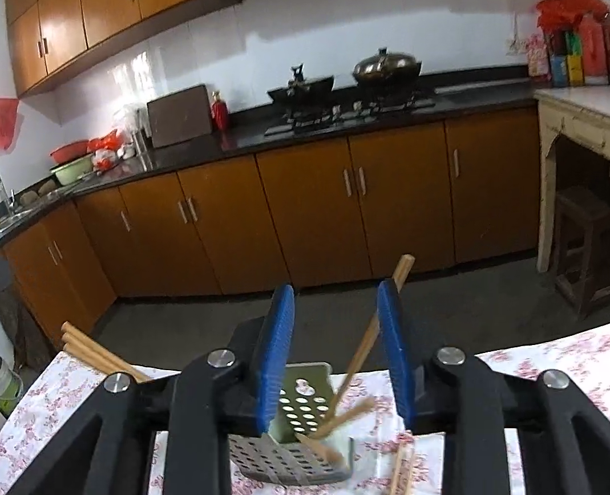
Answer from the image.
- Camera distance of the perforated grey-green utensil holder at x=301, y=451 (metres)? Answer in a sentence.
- Its depth is about 0.28 metres.
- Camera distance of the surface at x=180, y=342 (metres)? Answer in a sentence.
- Its depth is about 1.58 metres.
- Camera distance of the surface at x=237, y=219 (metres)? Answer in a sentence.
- Its depth is about 1.54 metres.
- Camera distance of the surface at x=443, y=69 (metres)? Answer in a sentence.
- Its depth is about 1.55 metres.
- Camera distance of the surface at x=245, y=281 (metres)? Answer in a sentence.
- Its depth is about 1.71 metres.
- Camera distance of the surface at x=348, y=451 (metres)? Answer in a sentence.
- Its depth is about 0.32 metres.
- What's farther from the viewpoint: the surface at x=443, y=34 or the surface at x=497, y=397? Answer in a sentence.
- The farther one is the surface at x=443, y=34.
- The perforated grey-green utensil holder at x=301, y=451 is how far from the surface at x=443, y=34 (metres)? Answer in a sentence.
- It comes to 1.87 metres.
